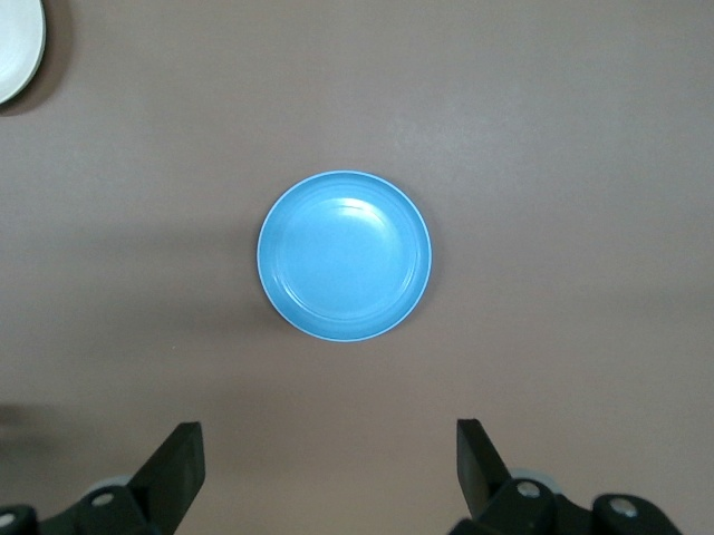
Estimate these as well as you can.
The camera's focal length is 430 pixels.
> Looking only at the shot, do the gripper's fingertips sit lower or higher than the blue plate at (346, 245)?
In the shot, the gripper's fingertips appear lower than the blue plate at (346, 245).
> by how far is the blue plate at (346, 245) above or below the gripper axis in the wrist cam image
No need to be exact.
Around 5 cm up, I think.
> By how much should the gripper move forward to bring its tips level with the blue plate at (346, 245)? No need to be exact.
Around 35 cm forward.
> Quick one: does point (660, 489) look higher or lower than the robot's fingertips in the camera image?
Point (660, 489) is lower in the camera image.
